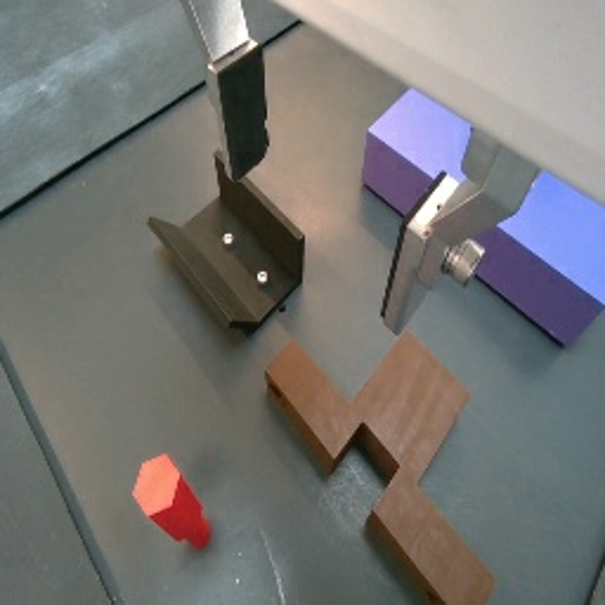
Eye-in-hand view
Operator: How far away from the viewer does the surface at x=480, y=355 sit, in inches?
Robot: Approximately 12.6 in
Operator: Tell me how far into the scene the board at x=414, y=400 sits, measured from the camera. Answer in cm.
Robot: Approximately 27.1 cm
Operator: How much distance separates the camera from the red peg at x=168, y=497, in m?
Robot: Approximately 0.176 m
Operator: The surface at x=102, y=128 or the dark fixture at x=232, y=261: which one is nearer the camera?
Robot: The dark fixture at x=232, y=261
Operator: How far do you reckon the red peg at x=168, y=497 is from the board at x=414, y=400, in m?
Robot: Approximately 0.177 m
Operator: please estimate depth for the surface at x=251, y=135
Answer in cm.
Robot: Approximately 15.8 cm
